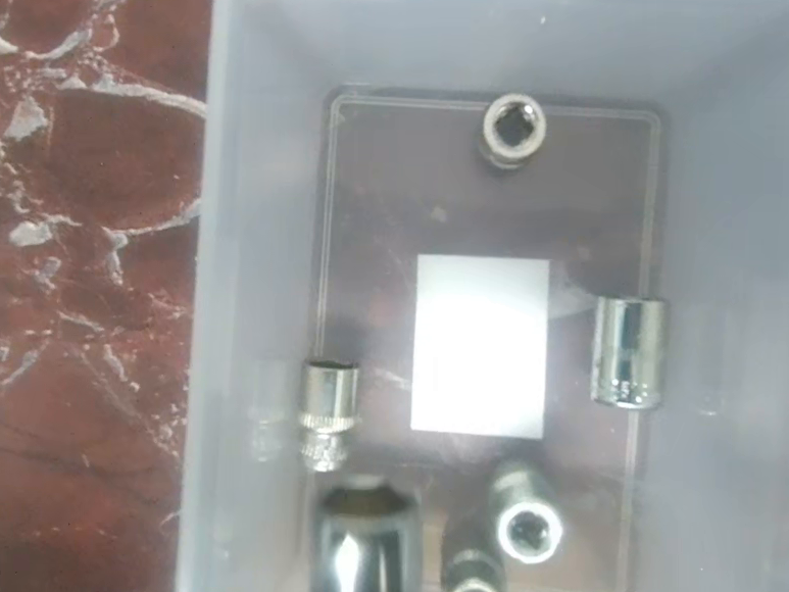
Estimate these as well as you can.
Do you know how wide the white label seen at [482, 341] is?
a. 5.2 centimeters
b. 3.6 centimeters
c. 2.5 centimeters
b
